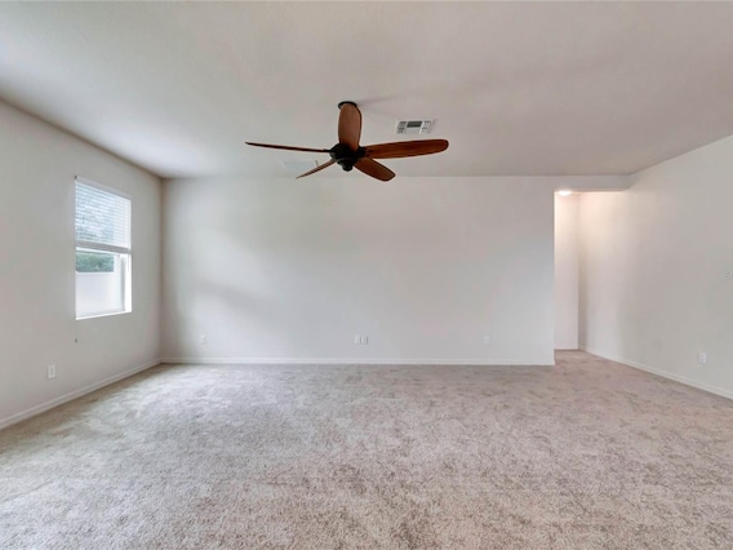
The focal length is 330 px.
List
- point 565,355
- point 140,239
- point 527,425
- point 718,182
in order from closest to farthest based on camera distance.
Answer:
1. point 527,425
2. point 718,182
3. point 140,239
4. point 565,355

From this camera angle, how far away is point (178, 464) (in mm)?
2168

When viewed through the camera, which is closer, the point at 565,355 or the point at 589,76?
the point at 589,76

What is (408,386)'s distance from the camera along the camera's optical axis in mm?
3777

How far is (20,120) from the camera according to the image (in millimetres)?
2753

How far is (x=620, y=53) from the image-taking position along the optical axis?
2092 mm

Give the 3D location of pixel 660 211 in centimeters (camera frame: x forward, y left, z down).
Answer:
(428, -370, -81)

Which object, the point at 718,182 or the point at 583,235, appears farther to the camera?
the point at 583,235

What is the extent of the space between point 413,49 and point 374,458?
2.66 meters

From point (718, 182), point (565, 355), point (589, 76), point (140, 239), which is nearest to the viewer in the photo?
point (589, 76)

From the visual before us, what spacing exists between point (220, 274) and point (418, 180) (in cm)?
319

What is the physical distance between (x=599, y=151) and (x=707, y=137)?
927 millimetres

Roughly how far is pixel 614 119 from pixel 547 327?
2.78 m

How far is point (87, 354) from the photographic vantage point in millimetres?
3455

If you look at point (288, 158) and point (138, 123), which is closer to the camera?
point (138, 123)

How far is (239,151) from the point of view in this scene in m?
3.71

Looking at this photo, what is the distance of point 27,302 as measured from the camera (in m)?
2.81

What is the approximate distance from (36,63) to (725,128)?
5.75 m

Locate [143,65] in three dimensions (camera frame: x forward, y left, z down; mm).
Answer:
(2149, 1478, -1390)

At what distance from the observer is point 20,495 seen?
1.83 m

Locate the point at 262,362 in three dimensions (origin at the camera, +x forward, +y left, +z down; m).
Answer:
(4.72, 1.50, 1.26)

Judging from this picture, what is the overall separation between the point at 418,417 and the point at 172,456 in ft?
6.36

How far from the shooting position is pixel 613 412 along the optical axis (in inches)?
121
